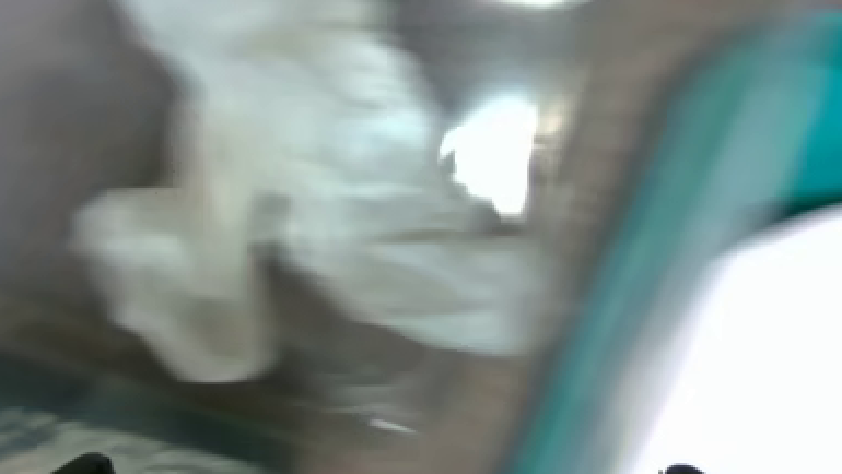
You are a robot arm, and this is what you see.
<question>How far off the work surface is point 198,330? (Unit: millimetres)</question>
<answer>33mm</answer>
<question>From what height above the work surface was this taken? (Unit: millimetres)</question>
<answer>237mm</answer>
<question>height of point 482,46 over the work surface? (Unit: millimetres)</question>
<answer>0mm</answer>
